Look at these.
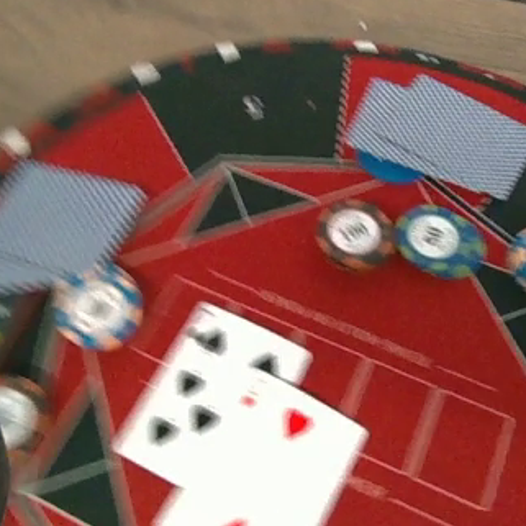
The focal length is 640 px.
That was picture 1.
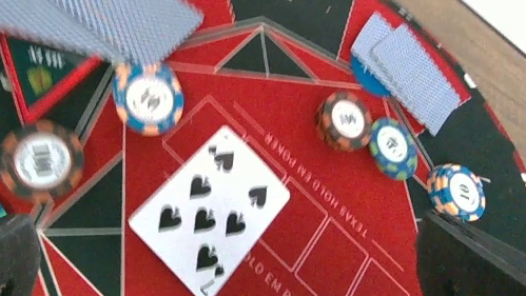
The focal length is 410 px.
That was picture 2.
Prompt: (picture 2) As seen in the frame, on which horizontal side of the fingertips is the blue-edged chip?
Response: Left

